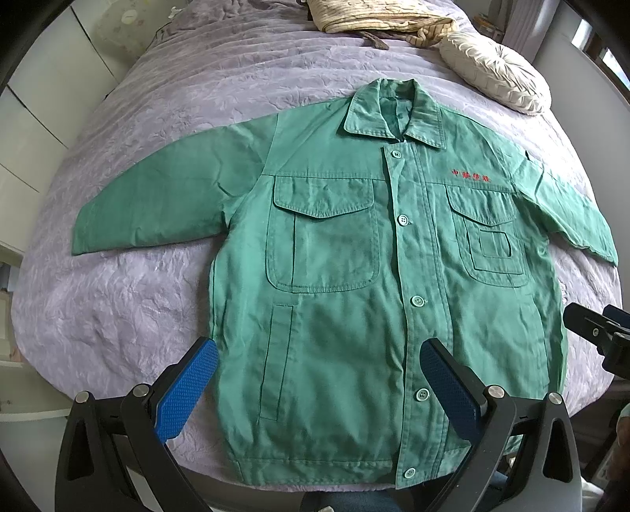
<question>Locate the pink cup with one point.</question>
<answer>I can't see the pink cup here.</answer>
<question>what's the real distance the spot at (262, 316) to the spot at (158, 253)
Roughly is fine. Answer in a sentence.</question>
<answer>The direct distance between the spot at (262, 316) and the spot at (158, 253) works out to 7 inches.</answer>
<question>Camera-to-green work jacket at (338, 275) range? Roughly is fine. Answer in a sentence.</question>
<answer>The camera's distance to the green work jacket at (338, 275) comes out to 11 inches.</answer>
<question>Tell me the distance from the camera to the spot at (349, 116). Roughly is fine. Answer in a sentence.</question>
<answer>The z-distance from the camera to the spot at (349, 116) is 13 inches.</answer>
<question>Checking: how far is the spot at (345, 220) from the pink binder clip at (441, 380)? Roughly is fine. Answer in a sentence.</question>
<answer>I can't answer that: there isn't a pink binder clip in the photo.</answer>
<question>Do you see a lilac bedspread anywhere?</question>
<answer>yes</answer>
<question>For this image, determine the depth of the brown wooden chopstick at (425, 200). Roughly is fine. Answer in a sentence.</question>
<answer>I can't see the brown wooden chopstick here.</answer>
